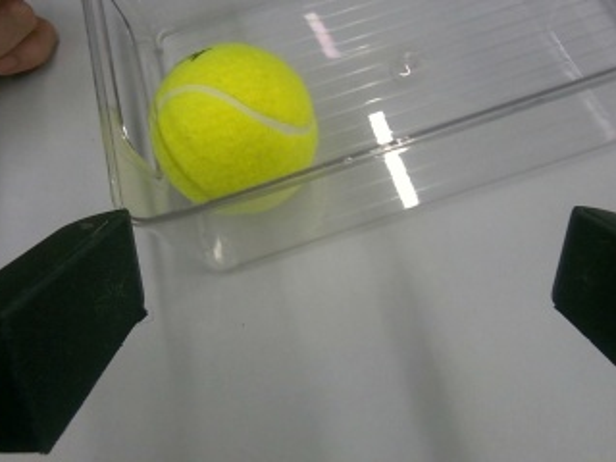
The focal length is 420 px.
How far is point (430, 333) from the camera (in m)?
0.18
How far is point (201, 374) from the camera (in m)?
0.18
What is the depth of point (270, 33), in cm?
23.7
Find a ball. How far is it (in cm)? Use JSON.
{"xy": [233, 124], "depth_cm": 14.5}
